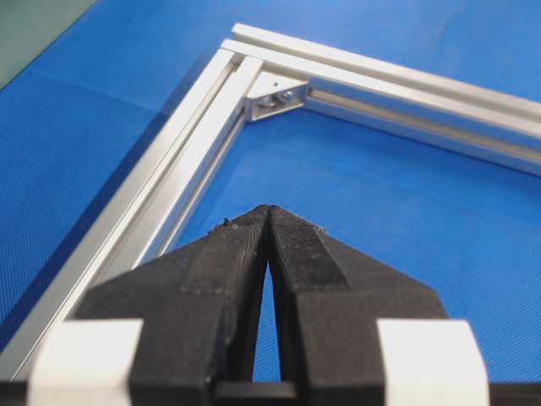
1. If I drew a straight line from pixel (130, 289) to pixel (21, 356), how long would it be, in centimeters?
Roughly 15.6 centimeters
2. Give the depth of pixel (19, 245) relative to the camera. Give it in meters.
Roughly 0.266 meters
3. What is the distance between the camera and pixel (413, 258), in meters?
Roughly 0.273 meters
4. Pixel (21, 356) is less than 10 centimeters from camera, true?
No
